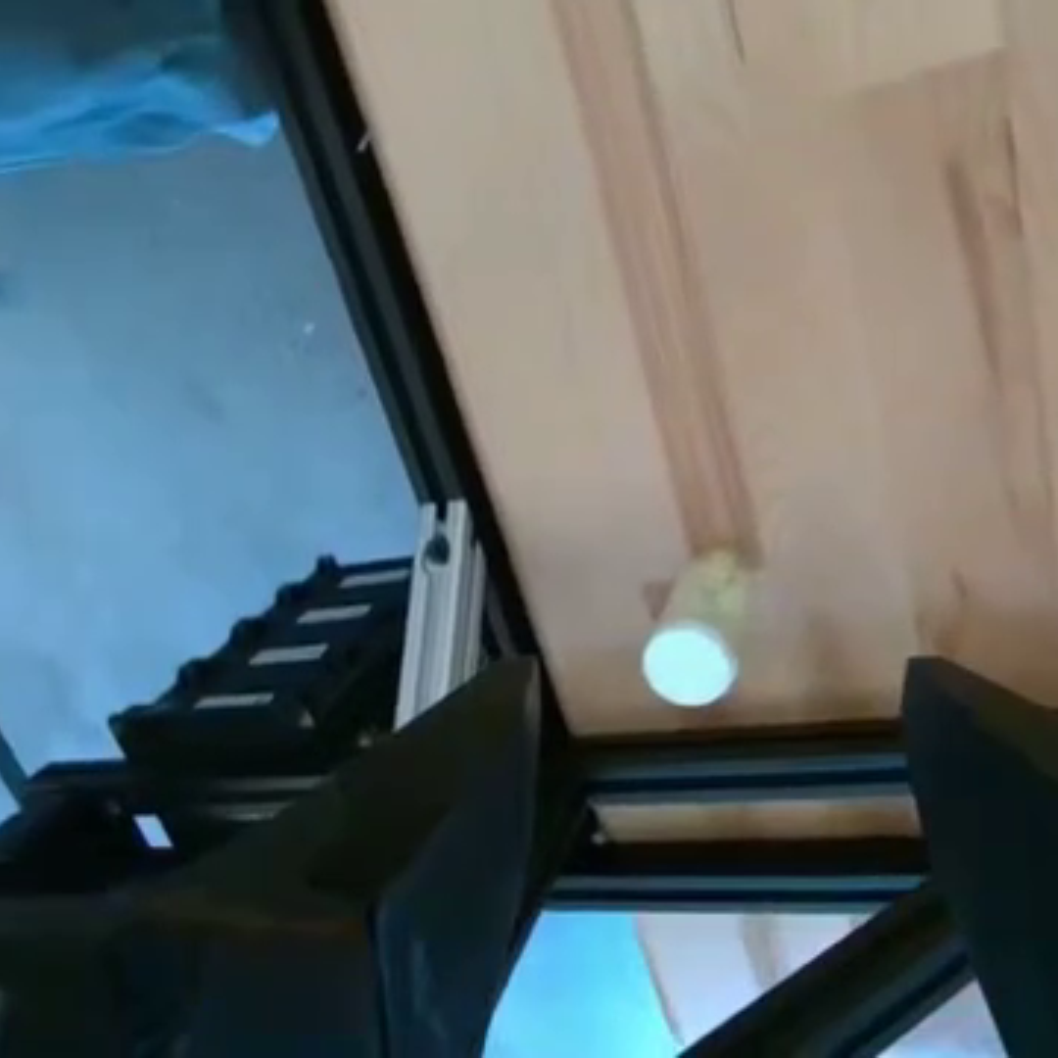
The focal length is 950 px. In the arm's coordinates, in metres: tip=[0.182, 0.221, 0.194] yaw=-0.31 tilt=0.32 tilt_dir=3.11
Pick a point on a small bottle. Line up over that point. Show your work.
Small bottle: at (695, 653)
Where the gripper would land: (890, 307)
Error right in the picture ≈ -0.041 m
Error up in the picture ≈ -0.092 m
Picture right, in the arm's axes = (cos(yaw), sin(yaw)) = (cos(-0.31), sin(-0.31)) = (0.952, -0.305)
Picture up, in the arm's axes = (-sin(yaw), cos(yaw)) = (0.305, 0.952)
Move = error right × picture right + error up × picture up = -0.041 × (0.952, -0.305) + (-0.092) × (0.305, 0.952) = (-0.067, -0.075) m
New position = tip + move = (0.182, 0.221) + (-0.067, -0.075) = (0.115, 0.146) m
Distance to move = √((-0.067)² + (-0.075)²) = 0.101 m
Lined up already (within 0.02 m)? 0.101 ≥ 0.02, so no
